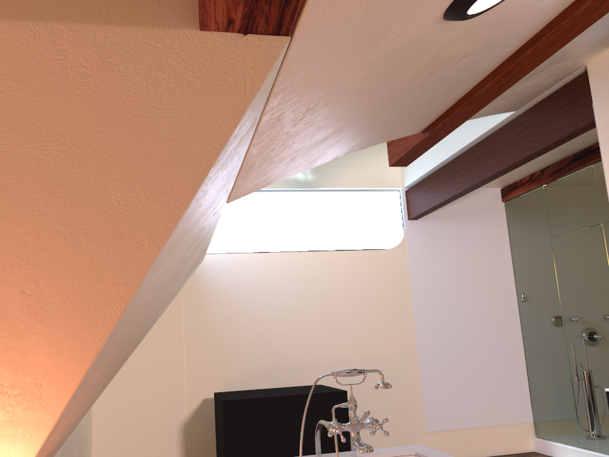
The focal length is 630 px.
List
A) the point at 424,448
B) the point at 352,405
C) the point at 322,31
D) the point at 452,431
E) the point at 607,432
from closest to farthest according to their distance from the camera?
the point at 322,31 → the point at 352,405 → the point at 424,448 → the point at 607,432 → the point at 452,431

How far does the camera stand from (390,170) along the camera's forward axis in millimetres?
6070

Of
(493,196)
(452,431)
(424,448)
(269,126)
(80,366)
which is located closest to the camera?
(269,126)

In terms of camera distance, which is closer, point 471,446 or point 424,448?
point 424,448

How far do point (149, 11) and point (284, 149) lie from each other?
32.3 inches

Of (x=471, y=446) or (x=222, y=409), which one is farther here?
(x=471, y=446)

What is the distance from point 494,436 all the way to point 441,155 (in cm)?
264

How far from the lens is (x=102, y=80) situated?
35.3 inches

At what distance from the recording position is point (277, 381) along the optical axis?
5.43m

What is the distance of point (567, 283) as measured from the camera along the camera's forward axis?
5266mm

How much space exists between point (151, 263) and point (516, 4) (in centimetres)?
110

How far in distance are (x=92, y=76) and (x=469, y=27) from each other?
1.00 meters

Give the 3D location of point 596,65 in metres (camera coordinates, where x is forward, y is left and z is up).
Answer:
(3.34, -1.55, 0.86)

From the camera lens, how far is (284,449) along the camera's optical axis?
426cm

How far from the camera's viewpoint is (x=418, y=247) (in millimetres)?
5939

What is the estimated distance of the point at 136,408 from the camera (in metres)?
5.15

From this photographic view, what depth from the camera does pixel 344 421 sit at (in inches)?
172

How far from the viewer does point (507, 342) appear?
5.93m

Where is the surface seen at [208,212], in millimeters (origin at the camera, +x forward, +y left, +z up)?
(1557, 236, 39)

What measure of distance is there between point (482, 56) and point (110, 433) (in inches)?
171

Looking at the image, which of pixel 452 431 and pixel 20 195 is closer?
pixel 20 195

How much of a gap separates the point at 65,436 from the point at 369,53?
207 cm

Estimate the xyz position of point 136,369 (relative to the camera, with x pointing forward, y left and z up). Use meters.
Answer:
(5.21, 1.39, -1.17)
